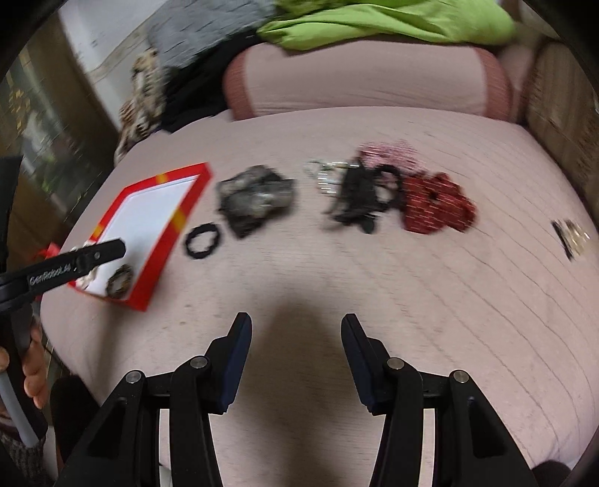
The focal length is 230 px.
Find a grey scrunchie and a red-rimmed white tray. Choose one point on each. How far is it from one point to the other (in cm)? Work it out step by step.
Grey scrunchie: pixel (254, 198), depth ≈ 22.6 cm
Red-rimmed white tray: pixel (164, 232), depth ≈ 26.7 cm
Gap across the image ≈ 13.4 cm
Depth gap = 26.7 − 22.6 = 4.1 cm
Straight-line distance = √(gap across the image² + depth gap²) = √(13.4² + 4.1²) = 14.0 cm
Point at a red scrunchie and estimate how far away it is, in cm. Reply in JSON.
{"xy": [434, 202], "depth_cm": 20.8}
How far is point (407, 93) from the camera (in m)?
0.39
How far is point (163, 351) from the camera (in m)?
0.20
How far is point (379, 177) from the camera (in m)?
0.26
